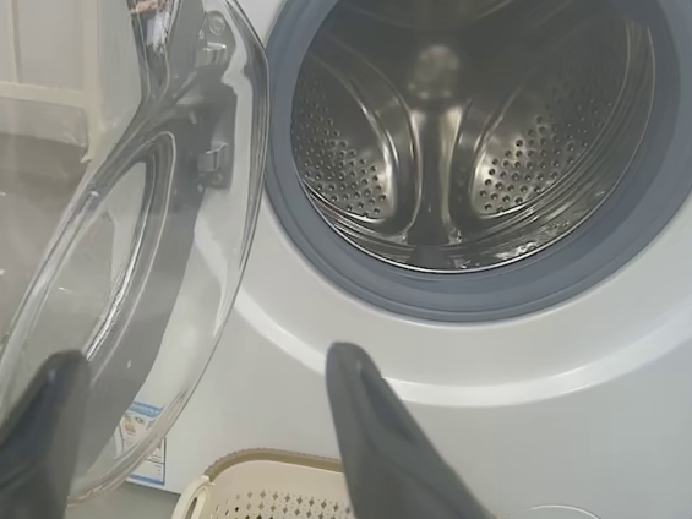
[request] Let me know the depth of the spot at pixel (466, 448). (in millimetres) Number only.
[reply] 598
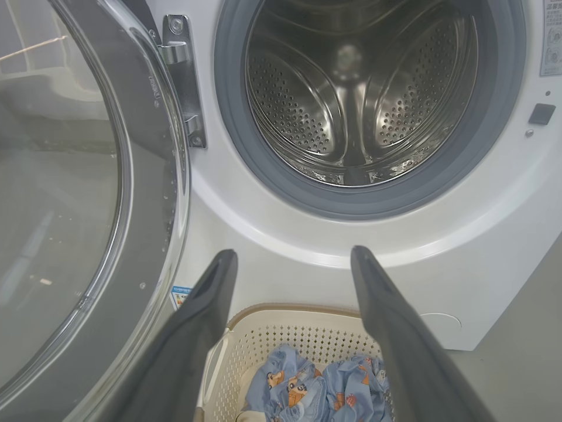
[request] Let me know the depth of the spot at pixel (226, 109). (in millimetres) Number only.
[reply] 337
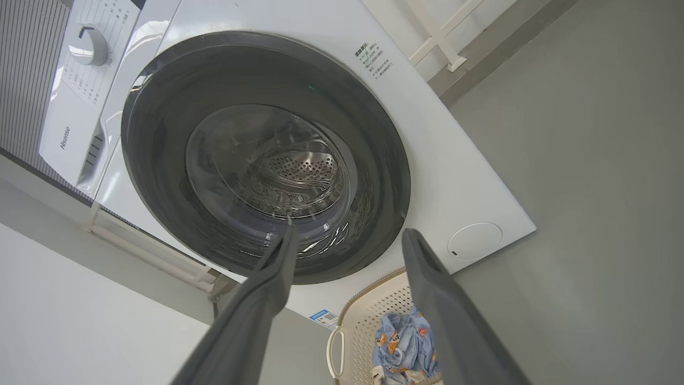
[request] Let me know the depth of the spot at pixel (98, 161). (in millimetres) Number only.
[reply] 449
